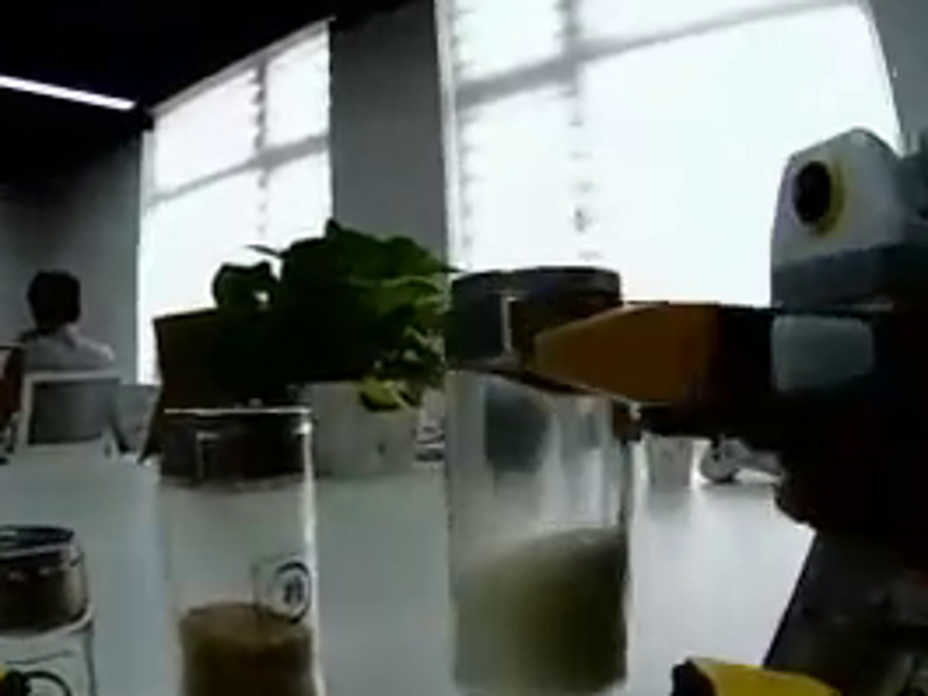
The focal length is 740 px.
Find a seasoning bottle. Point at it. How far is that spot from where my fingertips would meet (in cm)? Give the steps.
Where the fingertips would meet: at (343, 637), depth ≈ 12.4 cm
Seasoning bottle: at (236, 463), depth ≈ 23.3 cm
Forward = object depth - fingertip depth = 23.3 - 12.4 = 10.9 cm
Right of the fingertips ≈ -3.6 cm
Down from the fingertips ≈ -1.5 cm
Total distance = √(forward² + right² + down²) = √(10.9² + (-3.6)² + (-1.5)²) = 11.6 cm
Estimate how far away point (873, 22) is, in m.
1.738
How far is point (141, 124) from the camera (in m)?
4.506
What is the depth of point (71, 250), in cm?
502.3
